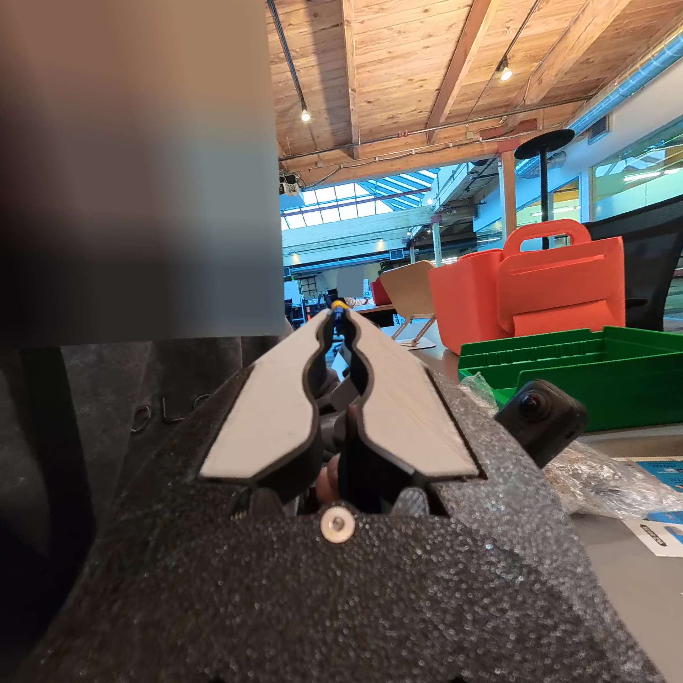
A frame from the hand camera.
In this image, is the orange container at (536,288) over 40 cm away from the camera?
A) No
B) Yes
B) Yes
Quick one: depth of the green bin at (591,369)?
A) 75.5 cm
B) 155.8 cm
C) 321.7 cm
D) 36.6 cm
D) 36.6 cm
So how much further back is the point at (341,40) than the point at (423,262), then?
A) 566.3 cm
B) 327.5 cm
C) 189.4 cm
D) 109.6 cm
C) 189.4 cm
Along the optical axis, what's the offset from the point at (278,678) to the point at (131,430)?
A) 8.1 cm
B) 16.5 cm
B) 16.5 cm
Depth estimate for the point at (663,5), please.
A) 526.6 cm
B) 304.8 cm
B) 304.8 cm
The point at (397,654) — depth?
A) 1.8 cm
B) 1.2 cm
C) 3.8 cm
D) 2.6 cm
C) 3.8 cm
